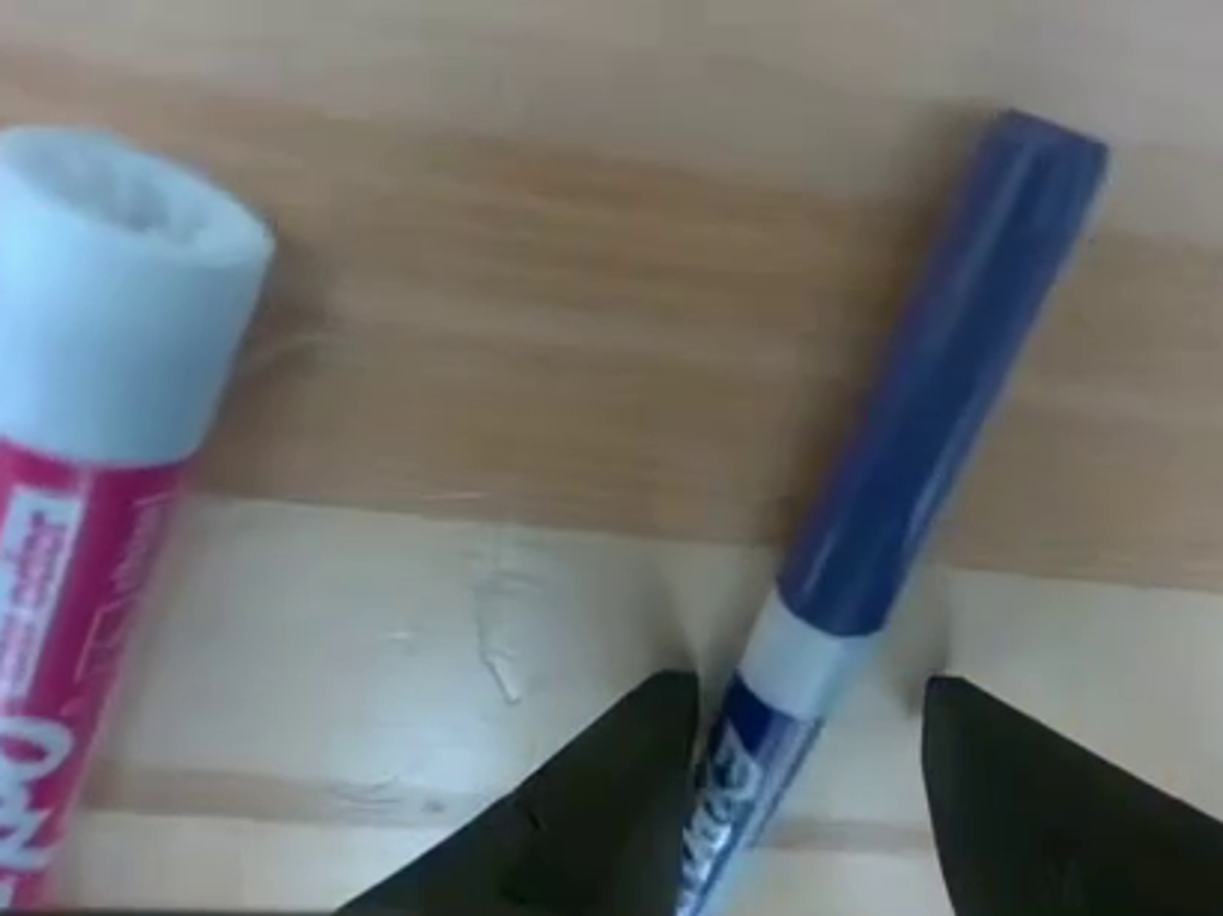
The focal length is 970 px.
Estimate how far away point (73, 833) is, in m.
0.113
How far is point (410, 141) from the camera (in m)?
0.076
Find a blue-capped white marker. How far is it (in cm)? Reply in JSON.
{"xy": [872, 568], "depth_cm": 8.9}
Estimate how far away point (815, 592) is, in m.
0.091
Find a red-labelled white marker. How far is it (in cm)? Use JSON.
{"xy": [37, 511], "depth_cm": 7.3}
